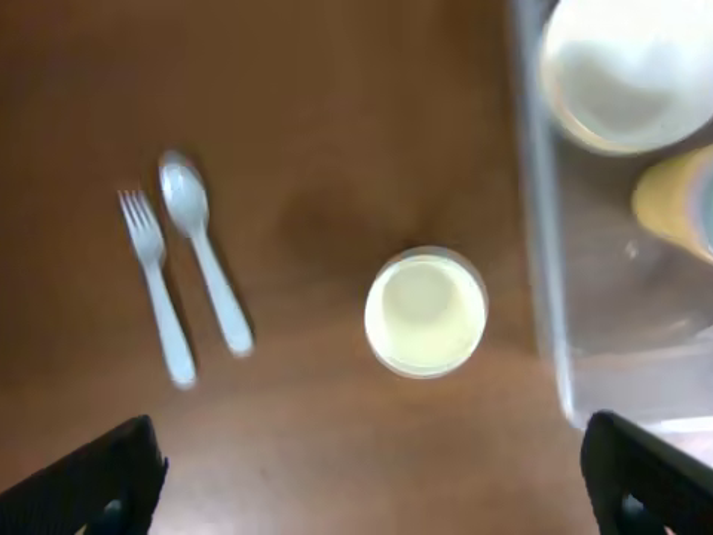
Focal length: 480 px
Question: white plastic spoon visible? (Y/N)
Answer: Y

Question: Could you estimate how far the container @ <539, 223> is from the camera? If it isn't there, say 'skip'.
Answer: approx. 371 millimeters

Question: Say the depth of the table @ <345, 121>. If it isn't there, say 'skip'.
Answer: approx. 378 millimeters

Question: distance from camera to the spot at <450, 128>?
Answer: approx. 370 millimeters

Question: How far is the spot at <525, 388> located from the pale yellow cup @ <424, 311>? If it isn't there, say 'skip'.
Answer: approx. 140 millimeters

